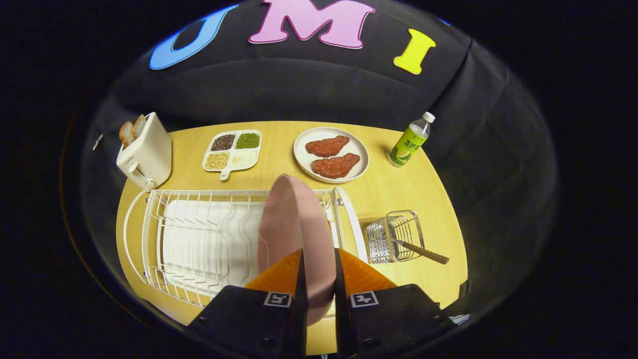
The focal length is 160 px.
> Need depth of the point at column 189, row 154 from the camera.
About 0.359 meters
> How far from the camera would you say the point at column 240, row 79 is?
About 0.351 meters
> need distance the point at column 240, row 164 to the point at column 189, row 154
About 0.206 meters
